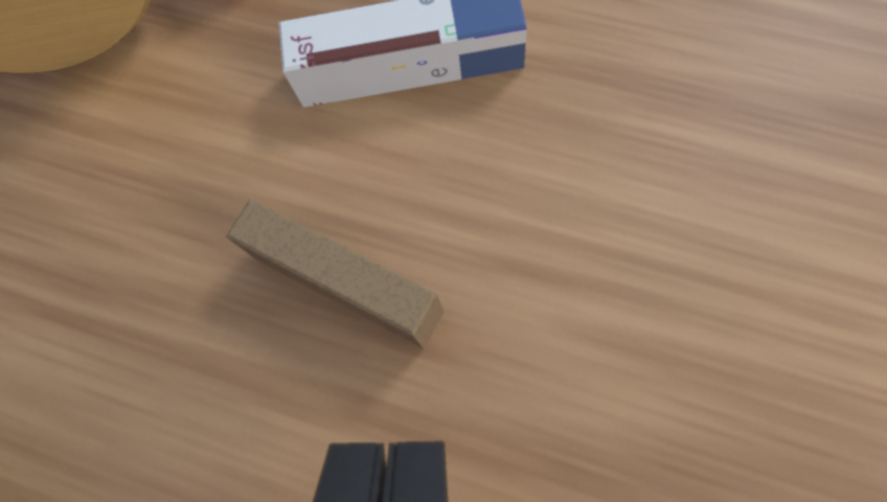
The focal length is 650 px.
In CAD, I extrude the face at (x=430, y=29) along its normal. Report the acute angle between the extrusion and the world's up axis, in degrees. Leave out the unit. 0
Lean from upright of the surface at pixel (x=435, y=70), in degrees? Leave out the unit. 0
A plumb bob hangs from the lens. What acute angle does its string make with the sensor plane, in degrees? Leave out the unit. 73
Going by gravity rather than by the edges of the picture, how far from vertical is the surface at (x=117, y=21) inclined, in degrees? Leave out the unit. 0
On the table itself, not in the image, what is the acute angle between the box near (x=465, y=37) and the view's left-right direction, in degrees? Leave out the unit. 9
